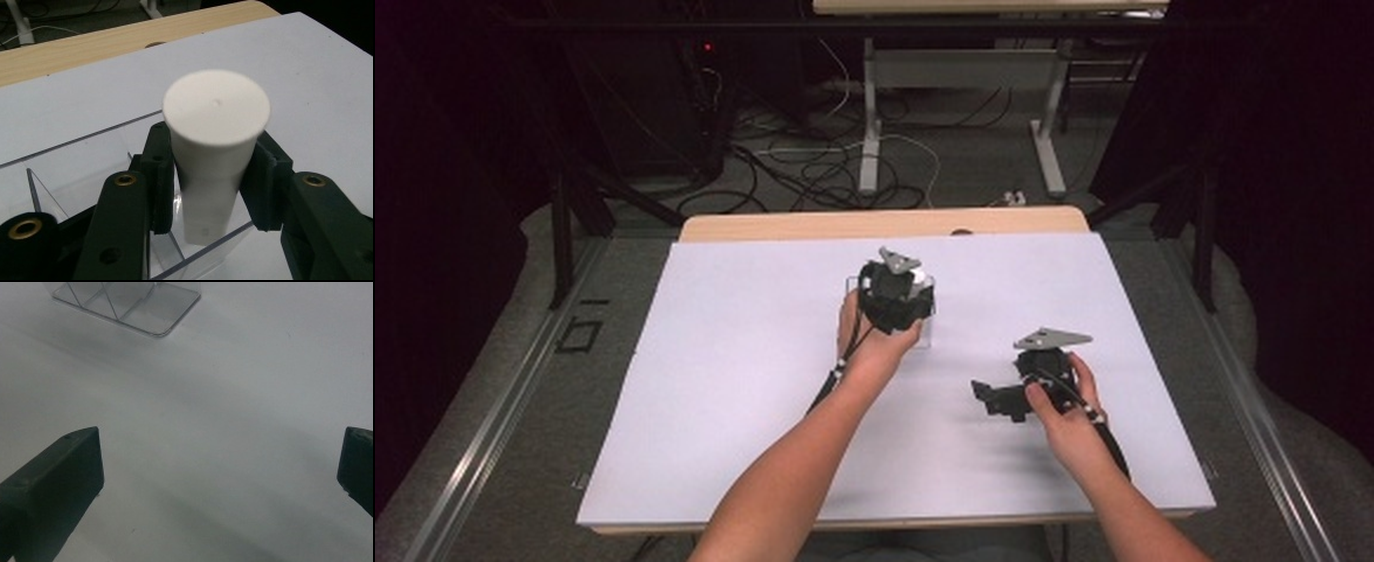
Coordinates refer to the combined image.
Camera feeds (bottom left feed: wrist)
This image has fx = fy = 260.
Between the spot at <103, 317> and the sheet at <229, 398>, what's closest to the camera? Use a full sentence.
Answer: Looking at the spot at <103, 317> and the sheet at <229, 398>, what sits nearer the lens is the sheet at <229, 398>.
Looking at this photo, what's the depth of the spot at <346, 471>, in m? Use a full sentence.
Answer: In camera coordinates, the spot at <346, 471> has a depth of 0.084 m.
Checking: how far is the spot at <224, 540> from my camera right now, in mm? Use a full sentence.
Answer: From the viewpoint of this photo, the spot at <224, 540> is 116 mm away.
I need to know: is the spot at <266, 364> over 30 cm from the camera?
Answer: No
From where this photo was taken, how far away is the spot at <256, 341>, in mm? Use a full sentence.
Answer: From the lens, the spot at <256, 341> is about 176 mm away.
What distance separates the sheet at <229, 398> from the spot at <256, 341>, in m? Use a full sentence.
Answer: The segment joining the sheet at <229, 398> and the spot at <256, 341> has a length of 0.051 m.
